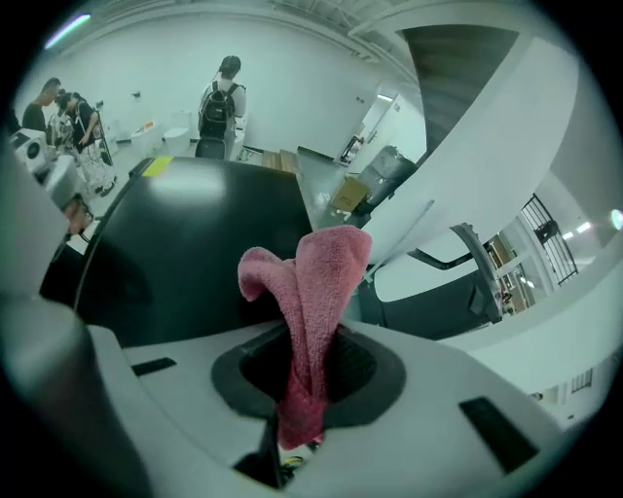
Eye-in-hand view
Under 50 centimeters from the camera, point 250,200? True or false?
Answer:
True
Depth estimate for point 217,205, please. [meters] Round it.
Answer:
Around 0.23 meters.
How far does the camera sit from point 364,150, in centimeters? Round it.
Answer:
About 300 centimeters.
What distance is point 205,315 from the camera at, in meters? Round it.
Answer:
About 0.14 meters.
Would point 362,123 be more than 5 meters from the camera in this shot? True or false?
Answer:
False
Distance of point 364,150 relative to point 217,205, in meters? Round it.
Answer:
About 3.82 meters, straight-line.
